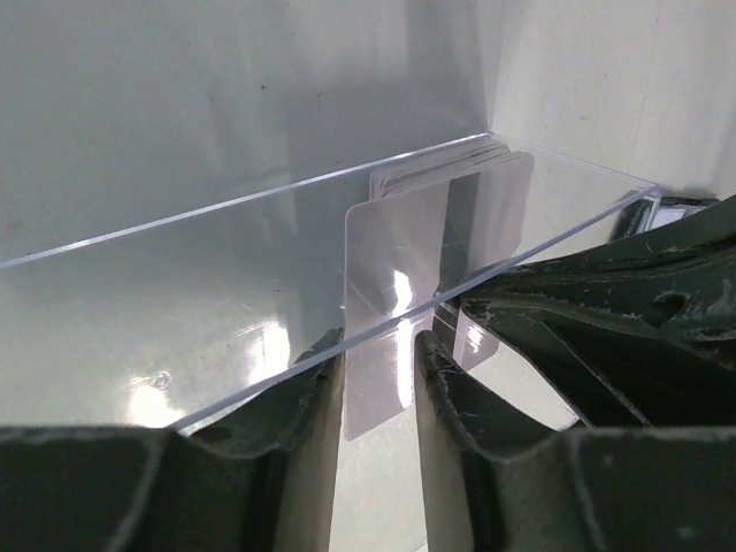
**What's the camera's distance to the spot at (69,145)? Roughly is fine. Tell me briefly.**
Close to 0.10 meters.

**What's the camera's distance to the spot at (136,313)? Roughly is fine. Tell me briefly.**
Close to 0.13 meters.

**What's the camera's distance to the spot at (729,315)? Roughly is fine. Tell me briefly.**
Close to 0.08 meters.

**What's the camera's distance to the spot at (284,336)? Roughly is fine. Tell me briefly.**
Close to 0.16 meters.

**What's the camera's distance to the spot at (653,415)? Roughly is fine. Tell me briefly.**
Close to 0.12 meters.

